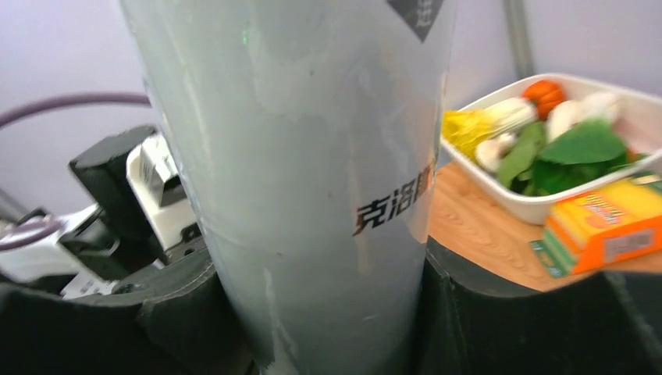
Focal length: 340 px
[INFO] nearest to cam (the point at (113, 69)|the tube at (297, 156)): the tube at (297, 156)
[INFO] nearest to cam (the point at (617, 19)|the point at (644, 175)): the point at (644, 175)
[INFO] nearest to cam (the point at (581, 44)|the point at (368, 316)): the point at (368, 316)
[INFO] the point at (309, 296) z distance from camera: 7 cm
